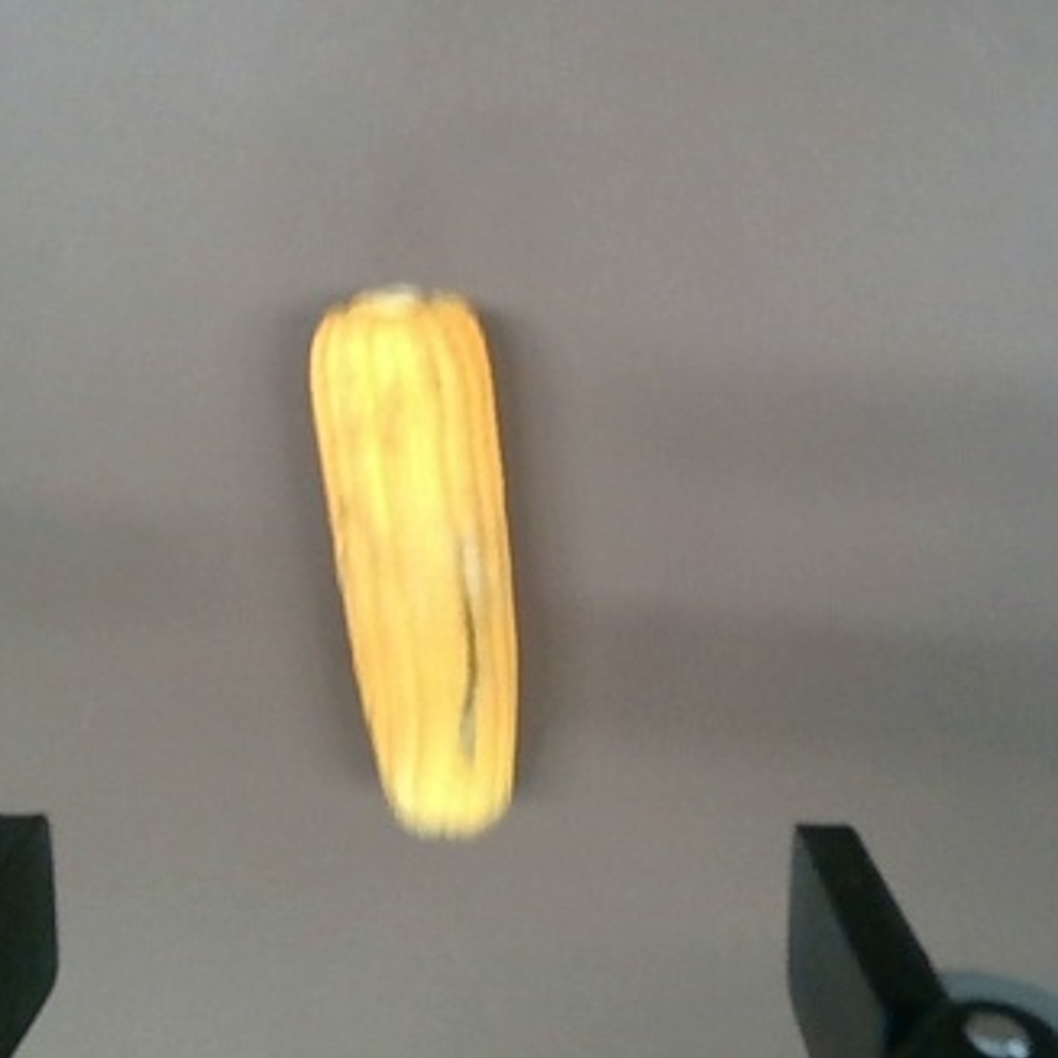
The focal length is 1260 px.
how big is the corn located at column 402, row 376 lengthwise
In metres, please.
about 0.159 m
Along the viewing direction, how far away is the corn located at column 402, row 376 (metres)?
about 0.323 m
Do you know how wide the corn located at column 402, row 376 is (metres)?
about 0.047 m
